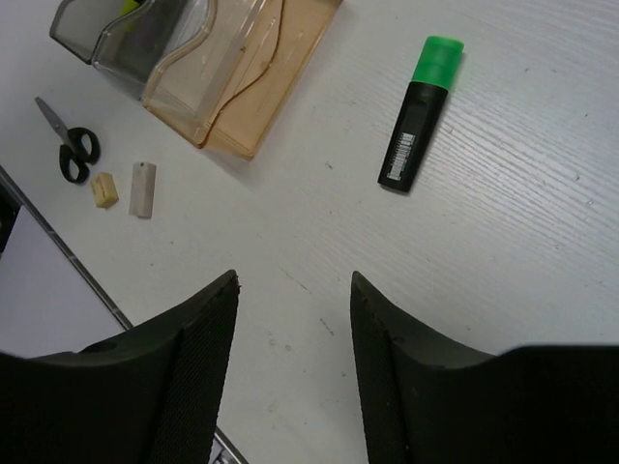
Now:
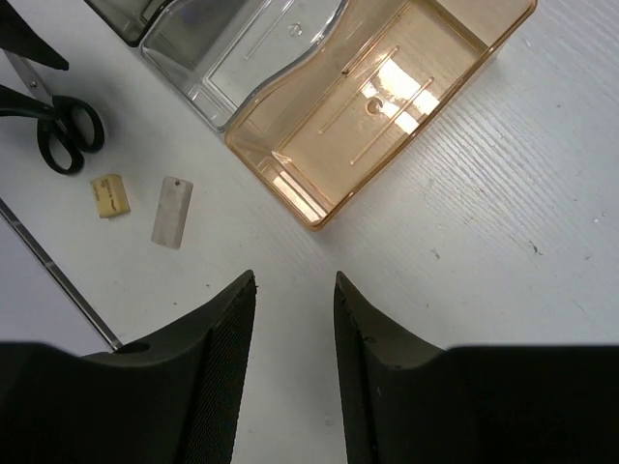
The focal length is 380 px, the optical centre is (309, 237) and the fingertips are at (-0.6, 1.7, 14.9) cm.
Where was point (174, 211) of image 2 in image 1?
[142, 186]
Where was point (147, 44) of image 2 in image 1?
[98, 61]
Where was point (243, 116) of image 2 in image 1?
[152, 83]
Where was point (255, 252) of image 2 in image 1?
[201, 205]
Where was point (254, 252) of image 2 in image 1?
[201, 206]
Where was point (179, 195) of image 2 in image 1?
[143, 173]
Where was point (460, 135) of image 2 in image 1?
[330, 65]
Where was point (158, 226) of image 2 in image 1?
[132, 201]
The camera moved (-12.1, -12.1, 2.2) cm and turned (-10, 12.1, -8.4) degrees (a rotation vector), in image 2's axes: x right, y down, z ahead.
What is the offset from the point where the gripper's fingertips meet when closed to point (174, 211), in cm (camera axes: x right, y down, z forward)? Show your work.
In image 1: (142, 186)
Lens distortion: small
Corrected for the turn = (142, 186) rotated by (10, -12.1, 8.4) degrees = (40, 69)
Shift in y = 69 − 211 = -142 px
Pixels from centre = 69 − 237 = -168 px
Depth = (focal length × move down − pixels from centre × move ahead) / shift = (380 × (-12.1) − (-168) × 2.2) / (-142) = (-4598 − (-369.6)) / (-142) = -4228.4 / (-142) = 29.8 cm
Right of the camera = (x − centre x) × depth / focal length = (174 − 309) × 29.8 / 380 = -10.6 cm
Down from the camera = (y − centre y) × depth / focal length = (211 − 237) × 29.8 / 380 = -2.0 cm
From the fingertips = (right, down, depth) − fingertips = (-10.6, -2.0, 29.8) − (-0.6, 1.7, 14.9) = (-10.0, -3.7, 14.9) cm
If I closed now, would that point be between the fingertips? no
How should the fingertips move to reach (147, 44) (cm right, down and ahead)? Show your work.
In image 1: (98, 61)
Lens distortion: small
Corrected for the turn = (98, 61) rotated by (10, -12.1, 8.4) degrees = (-16, -113)
Shift in x = -16 − 147 = -163 px
Pixels from centre = -16 − 309 = -325 px
Depth = (focal length × move right − pixels from centre × move ahead) / shift = (380 × (-12.1) − (-325) × 2.2) / (-163) = (-4598 − (-715)) / (-163) = -3883 / (-163) = 23.8 cm
Right of the camera ≈ -10.3 cm
Down from the camera ≈ -12.3 cm
From the fingertips = (right, down, depth) − fingertips = (-10.3, -12.3, 23.8) − (-0.6, 1.7, 14.9) = (-9.7, -14.0, 8.9) cm
If I closed now, would that point be between the fingertips? no
